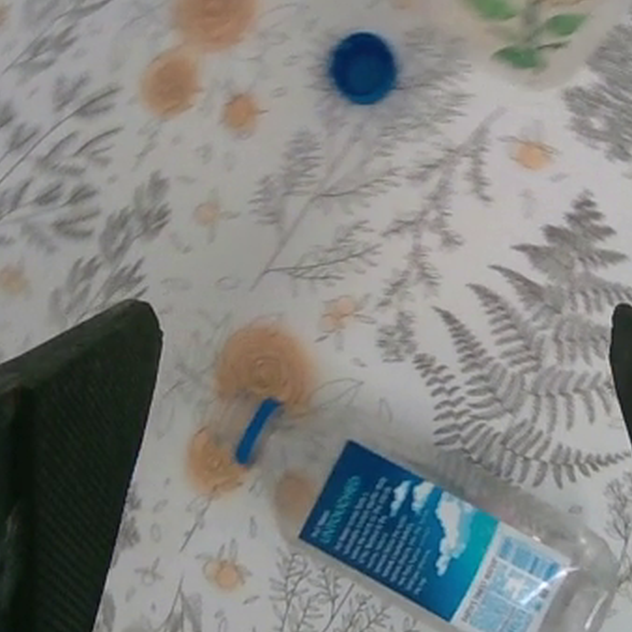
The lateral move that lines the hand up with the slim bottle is 0.7 inches right.
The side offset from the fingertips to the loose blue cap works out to 0.3 inches left.
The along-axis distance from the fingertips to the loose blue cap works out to 7.2 inches.
